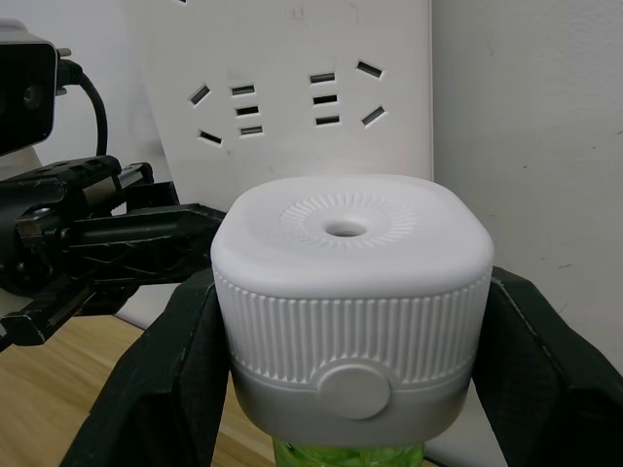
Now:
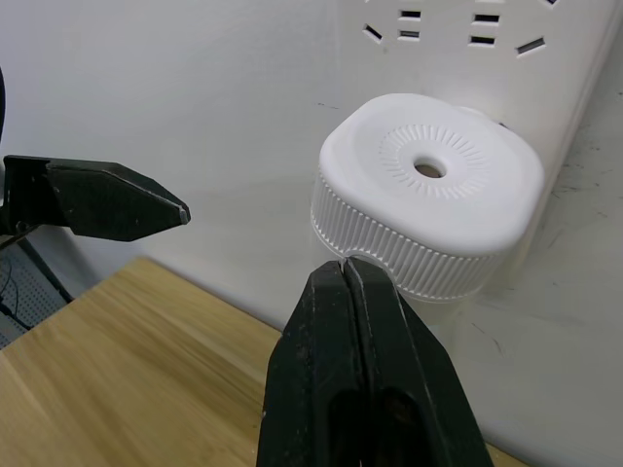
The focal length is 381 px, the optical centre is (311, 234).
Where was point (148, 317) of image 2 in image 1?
[78, 360]
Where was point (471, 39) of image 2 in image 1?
[316, 121]
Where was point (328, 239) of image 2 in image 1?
moved
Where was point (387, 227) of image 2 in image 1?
moved
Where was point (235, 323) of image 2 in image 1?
hidden
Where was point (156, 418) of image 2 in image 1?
out of view
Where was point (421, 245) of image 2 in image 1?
moved
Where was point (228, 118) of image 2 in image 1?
hidden
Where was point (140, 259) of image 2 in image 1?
hidden
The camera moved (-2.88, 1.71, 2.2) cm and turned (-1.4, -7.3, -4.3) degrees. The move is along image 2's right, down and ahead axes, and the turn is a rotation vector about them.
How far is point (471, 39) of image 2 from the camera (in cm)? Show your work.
Match in image 1: (316, 121)
Lens distortion: small
With the camera's turn undone = (316, 121) rotated by (1.4, 7.3, 4.3) degrees = (374, 112)
Shift in x = 374 - 471 = -97 px
Pixels from centre = 374 - 311 = 63 px
Depth = (focal length · move right - pixels from centre · move ahead) / shift = (381 · (-2.88) - 63 · 2.2) / (-97) = (-1097.28 - 138.6) / (-97) = -1235.88 / (-97) = 12.7 cm
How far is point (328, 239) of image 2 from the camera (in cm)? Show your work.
Match in image 1: it moved, so can't triangulate
Estimated depth ≈ 10.7 cm
